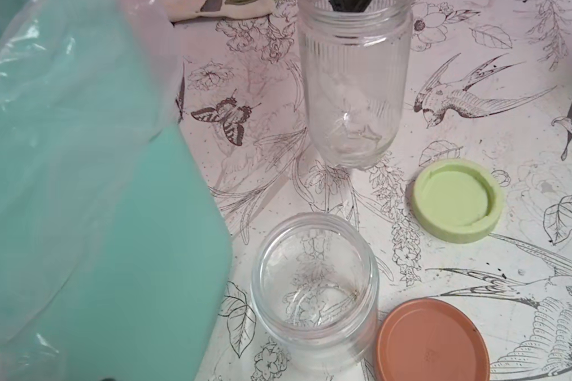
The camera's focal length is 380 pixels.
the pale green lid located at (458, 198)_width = 8cm.
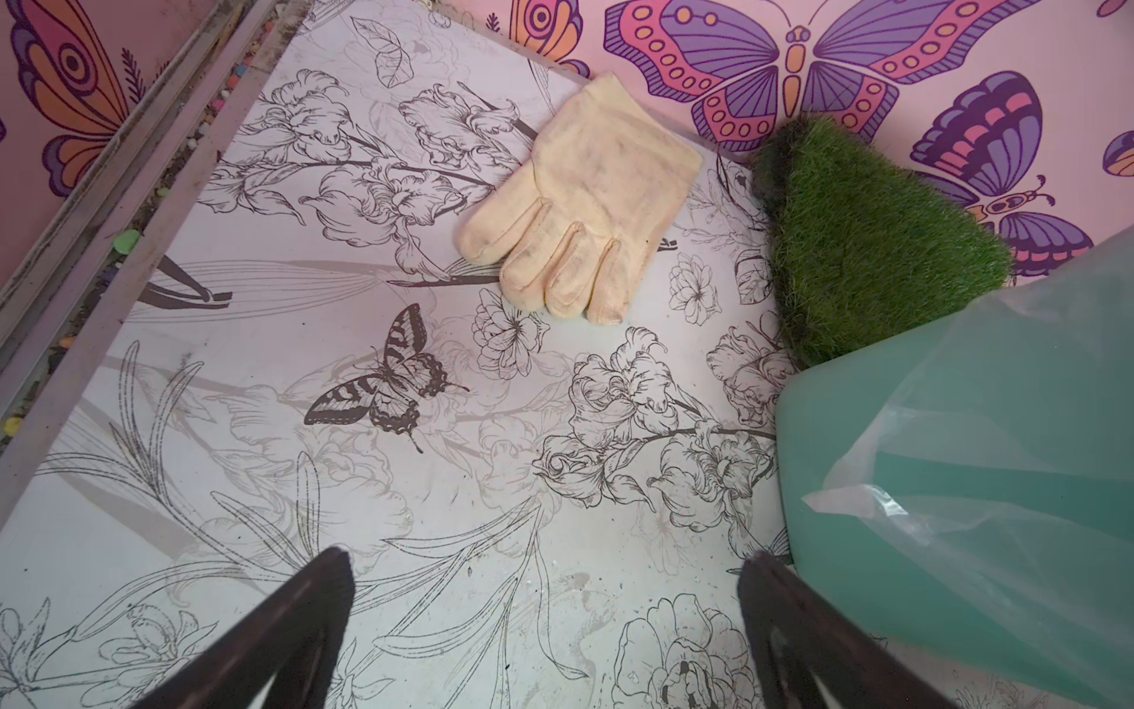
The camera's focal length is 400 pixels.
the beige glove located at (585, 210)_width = 12cm.
